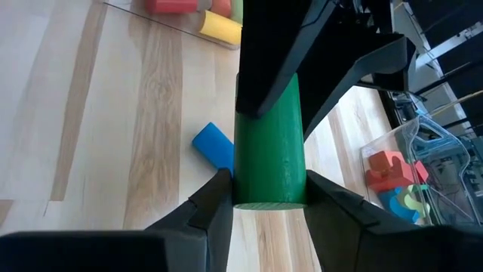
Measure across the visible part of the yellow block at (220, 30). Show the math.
Real span ≈ 2.8 cm
Endpoints: (218, 38), (225, 18)
Span in the image = sqrt((225 - 218)^2 + (38 - 18)^2) = 21 px
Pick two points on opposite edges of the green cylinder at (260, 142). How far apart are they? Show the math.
Real span ≈ 2.7 cm
Endpoints: (235, 142), (303, 142)
Span in the image = 303 - 235 = 68 px
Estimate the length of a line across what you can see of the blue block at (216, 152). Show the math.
Real span ≈ 2.9 cm
Endpoints: (209, 160), (228, 141)
Span in the image = sqrt((228 - 209)^2 + (160 - 141)^2) = 27 px
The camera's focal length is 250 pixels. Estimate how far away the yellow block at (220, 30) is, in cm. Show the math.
Distance from the camera = focal length * real span / span in the image = 250 * 2.8 / 21 = 33.3 cm
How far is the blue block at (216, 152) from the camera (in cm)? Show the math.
Distance from the camera = focal length * real span / span in the image = 250 * 2.9 / 27 = 26.9 cm
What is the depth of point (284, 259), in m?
0.269
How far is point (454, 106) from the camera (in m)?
2.761
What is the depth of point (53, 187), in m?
0.184
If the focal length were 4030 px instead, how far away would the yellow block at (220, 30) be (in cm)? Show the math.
Distance from the camera = focal length * real span / span in the image = 4030 * 2.8 / 21 = 537.3 cm
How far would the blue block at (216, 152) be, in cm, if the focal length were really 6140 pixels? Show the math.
Distance from the camera = focal length * real span / span in the image = 6140 * 2.9 / 27 = 659.5 cm
